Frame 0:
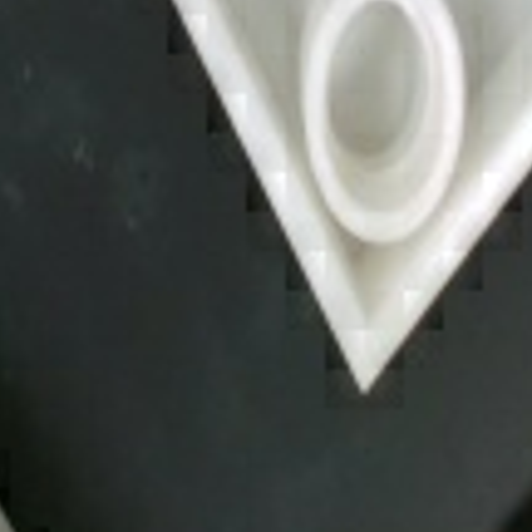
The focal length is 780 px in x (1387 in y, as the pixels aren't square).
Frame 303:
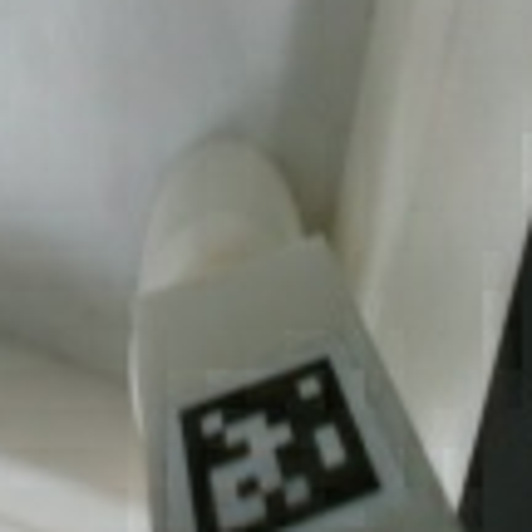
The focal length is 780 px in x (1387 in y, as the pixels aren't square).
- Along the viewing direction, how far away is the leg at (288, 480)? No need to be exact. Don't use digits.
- Three inches
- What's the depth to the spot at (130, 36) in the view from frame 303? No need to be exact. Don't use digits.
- Six inches
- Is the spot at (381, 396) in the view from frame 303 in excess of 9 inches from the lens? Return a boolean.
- False
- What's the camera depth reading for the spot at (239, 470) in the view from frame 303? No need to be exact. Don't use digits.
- Three inches
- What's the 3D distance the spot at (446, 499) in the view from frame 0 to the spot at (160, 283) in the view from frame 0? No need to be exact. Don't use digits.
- Three inches
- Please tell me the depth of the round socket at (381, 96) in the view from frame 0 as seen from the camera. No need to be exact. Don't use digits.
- Seven inches
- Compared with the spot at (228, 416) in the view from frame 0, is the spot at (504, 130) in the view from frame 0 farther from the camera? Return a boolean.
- False
